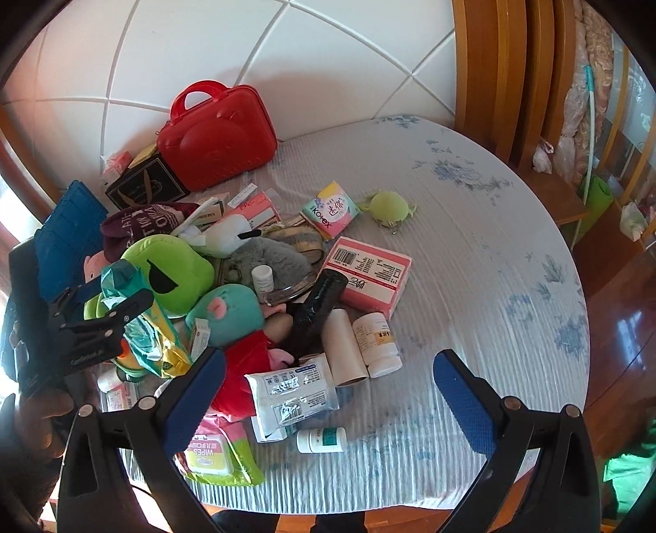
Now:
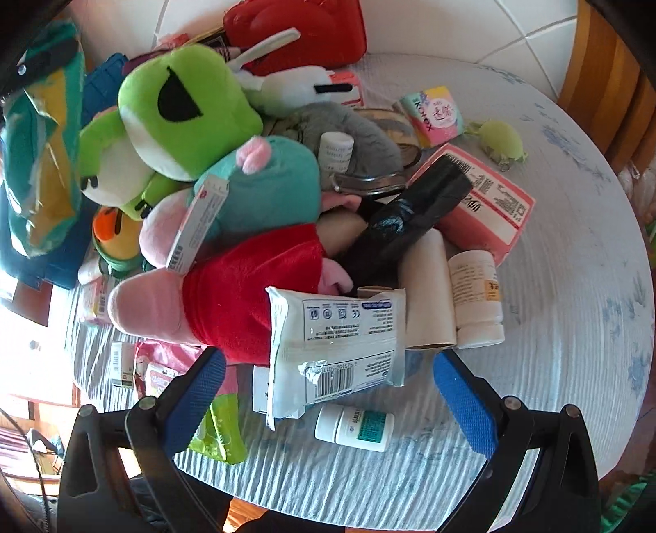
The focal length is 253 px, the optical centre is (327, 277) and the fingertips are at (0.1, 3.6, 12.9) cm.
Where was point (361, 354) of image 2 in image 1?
[303, 395]
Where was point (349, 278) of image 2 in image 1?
[290, 355]
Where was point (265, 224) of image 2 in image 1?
[235, 337]
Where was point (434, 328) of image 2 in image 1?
[349, 370]
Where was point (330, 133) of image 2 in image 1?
[256, 268]
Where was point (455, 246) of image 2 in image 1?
[359, 310]
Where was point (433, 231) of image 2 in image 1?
[335, 311]
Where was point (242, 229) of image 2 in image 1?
[222, 343]
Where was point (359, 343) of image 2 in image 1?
[300, 390]
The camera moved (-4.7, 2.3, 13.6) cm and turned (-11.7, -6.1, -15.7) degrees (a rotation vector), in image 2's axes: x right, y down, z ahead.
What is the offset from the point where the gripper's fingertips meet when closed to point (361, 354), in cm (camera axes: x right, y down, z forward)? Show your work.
In image 1: (303, 395)
Lens distortion: too large to triangulate
Depth by eye ≈ 14.4 cm
Right of the camera ≈ 2.0 cm
Down from the camera ≈ 4.6 cm
From the fingertips = (right, down, depth) − fingertips = (2.0, 4.6, 14.4) − (0.1, 3.6, 12.9) = (1.9, 1.0, 1.5) cm
Would closing now pinch that exact spot? maybe
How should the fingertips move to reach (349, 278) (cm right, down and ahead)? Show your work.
In image 1: (290, 355)
Lens distortion: too large to triangulate
Depth by eye ≈ 19.1 cm
Right of the camera = (x − centre x) × depth ÷ focal length = (349 − 327) × 19.1 ÷ 253 = 1.7 cm
Down from the camera = (y − centre y) × depth ÷ focal length = (278 − 277) × 19.1 ÷ 253 = 0.1 cm
From the fingertips = (right, down, depth) − fingertips = (1.7, 0.1, 19.1) − (0.1, 3.6, 12.9) = (1.6, -3.5, 6.2) cm
Would closing now pinch that exact spot? no
